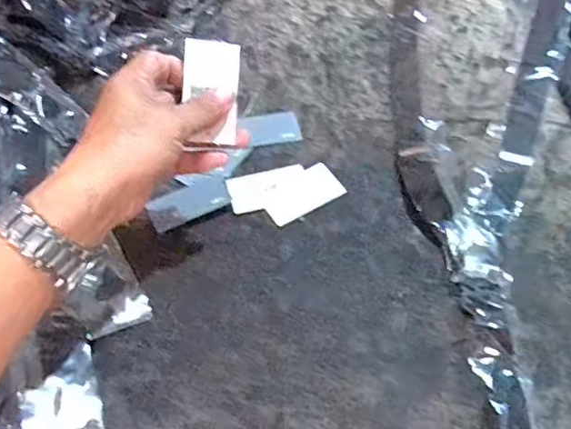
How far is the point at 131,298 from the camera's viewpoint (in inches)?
16.96

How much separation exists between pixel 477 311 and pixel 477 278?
1.14 inches

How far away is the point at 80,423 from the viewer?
0.373 meters

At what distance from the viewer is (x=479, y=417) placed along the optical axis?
1.267 feet

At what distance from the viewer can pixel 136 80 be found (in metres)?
0.364

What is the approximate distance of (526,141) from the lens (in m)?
0.529

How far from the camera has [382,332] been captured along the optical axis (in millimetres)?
425

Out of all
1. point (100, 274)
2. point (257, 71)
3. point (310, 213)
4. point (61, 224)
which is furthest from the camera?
point (257, 71)

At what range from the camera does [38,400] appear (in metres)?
0.369

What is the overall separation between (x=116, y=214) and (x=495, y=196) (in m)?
0.322

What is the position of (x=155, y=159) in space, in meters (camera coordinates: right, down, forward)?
(-0.081, -0.034, 0.341)

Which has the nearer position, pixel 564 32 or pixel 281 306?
pixel 281 306

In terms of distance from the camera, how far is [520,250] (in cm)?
46.6

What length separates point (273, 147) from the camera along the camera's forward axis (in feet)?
1.737

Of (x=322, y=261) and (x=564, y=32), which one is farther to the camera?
(x=564, y=32)

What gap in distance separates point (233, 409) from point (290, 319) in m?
0.080

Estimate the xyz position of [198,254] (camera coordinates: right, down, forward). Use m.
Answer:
(-0.073, 0.033, 0.462)

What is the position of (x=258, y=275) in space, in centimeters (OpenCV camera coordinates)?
(-2.2, 5.0, 45.1)

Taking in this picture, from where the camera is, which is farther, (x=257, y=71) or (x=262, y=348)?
(x=257, y=71)

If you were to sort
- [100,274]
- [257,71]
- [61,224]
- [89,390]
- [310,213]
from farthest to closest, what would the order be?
[257,71], [310,213], [100,274], [89,390], [61,224]

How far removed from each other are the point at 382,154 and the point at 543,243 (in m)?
0.157

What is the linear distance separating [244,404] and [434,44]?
0.433m

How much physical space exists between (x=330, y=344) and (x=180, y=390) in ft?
0.382
